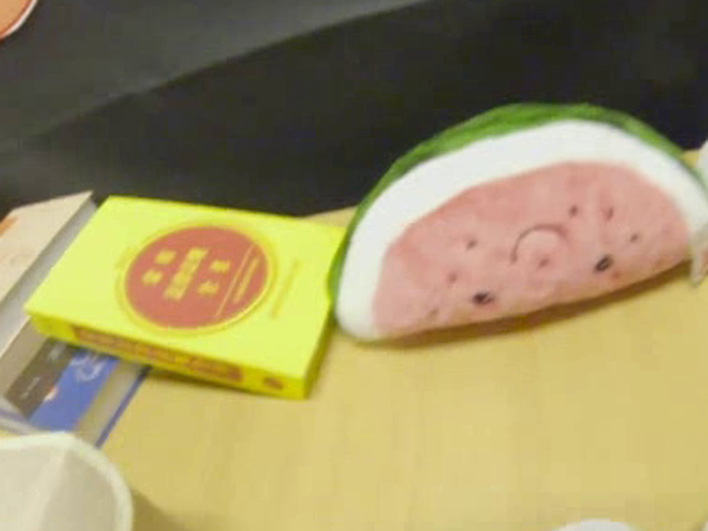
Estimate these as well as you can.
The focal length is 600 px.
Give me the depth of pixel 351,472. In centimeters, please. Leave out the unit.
36.8

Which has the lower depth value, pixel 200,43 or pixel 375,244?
pixel 375,244

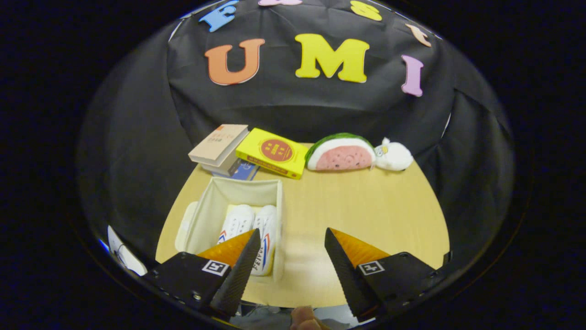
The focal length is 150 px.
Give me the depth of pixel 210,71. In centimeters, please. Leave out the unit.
44.3

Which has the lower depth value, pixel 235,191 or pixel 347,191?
pixel 235,191

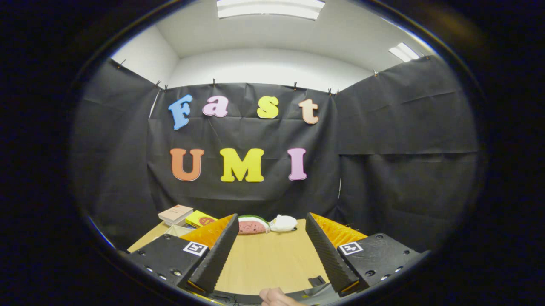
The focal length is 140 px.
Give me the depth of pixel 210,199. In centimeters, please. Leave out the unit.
91.0

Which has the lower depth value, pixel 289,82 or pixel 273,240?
pixel 273,240

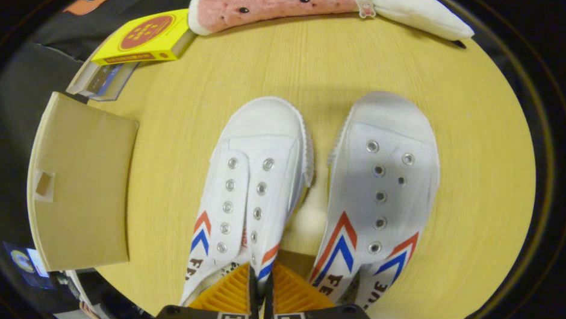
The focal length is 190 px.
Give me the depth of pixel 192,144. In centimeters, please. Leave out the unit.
21.1

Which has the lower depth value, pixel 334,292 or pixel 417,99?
pixel 334,292

